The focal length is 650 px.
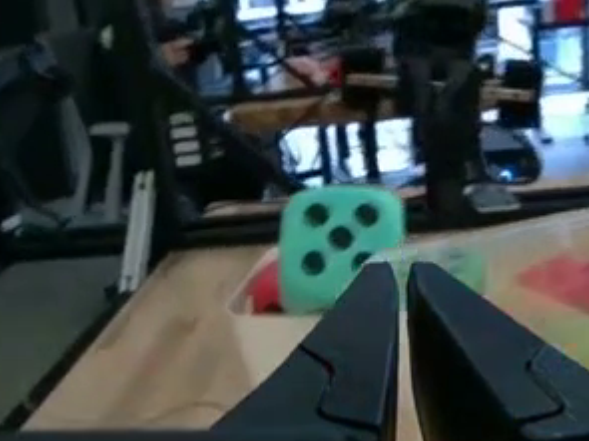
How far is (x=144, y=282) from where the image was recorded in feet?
2.494

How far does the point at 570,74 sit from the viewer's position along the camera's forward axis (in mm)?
4345

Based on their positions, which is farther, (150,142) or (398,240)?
(150,142)

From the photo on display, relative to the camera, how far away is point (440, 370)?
84 mm

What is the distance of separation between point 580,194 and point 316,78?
134.0 centimetres

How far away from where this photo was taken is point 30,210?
910 millimetres

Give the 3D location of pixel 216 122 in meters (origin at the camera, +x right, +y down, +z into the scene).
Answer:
(-0.094, -0.121, 0.810)

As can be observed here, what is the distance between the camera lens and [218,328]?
0.630 metres

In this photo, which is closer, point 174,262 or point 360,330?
point 360,330

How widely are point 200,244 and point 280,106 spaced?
1.129 meters

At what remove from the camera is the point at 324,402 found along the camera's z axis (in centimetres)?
6.3

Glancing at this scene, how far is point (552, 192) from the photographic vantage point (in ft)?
2.642

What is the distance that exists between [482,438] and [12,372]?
0.619 meters

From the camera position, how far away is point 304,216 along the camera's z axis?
0.432 meters

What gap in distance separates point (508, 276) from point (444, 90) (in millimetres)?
163

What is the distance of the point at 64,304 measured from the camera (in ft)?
2.417

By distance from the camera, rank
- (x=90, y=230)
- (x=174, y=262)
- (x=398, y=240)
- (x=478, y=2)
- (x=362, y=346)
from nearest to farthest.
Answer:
(x=362, y=346)
(x=398, y=240)
(x=478, y=2)
(x=174, y=262)
(x=90, y=230)

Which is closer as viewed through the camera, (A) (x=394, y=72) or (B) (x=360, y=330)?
(B) (x=360, y=330)

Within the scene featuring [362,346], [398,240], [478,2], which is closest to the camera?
[362,346]

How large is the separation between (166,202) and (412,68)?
38.3 centimetres

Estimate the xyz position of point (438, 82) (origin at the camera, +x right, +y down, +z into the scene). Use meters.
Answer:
(0.131, -0.125, 0.579)

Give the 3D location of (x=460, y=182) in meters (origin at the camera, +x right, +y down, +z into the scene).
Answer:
(0.200, -0.046, 0.772)

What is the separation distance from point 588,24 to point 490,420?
4783mm
